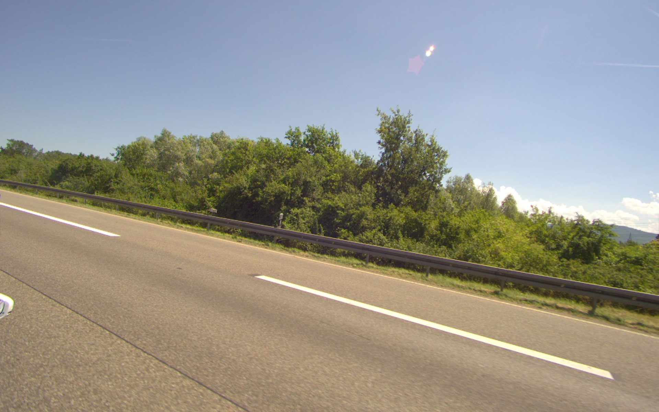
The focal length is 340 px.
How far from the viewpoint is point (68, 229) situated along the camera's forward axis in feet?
35.4

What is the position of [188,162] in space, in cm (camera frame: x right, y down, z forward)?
(-2263, -799, 5367)

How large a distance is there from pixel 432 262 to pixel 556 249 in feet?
21.0

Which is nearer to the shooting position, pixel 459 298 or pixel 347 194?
pixel 459 298

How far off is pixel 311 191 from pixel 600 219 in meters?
12.2

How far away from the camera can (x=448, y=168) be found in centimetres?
1704

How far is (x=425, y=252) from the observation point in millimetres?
11854

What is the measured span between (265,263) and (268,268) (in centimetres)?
84

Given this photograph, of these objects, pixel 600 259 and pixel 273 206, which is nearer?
pixel 600 259

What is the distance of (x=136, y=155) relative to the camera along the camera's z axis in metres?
35.3

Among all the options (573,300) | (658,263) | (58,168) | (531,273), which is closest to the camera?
(573,300)

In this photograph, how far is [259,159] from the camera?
1930 centimetres

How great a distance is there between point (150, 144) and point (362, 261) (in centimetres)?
6093

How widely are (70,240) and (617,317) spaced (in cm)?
1359

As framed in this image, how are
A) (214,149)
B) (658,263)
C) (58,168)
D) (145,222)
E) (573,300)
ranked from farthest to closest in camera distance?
(214,149)
(58,168)
(145,222)
(658,263)
(573,300)

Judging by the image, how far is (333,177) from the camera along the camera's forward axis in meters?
19.2

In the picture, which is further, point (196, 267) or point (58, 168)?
point (58, 168)

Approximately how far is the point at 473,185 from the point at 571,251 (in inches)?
2188

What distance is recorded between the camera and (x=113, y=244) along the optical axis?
29.5ft

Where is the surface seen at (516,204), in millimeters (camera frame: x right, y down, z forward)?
(39217, -2113, 71504)

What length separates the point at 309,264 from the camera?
10.1 meters

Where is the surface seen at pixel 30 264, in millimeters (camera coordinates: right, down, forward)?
(-5180, 821, 5826)

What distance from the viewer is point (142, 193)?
24.9 meters
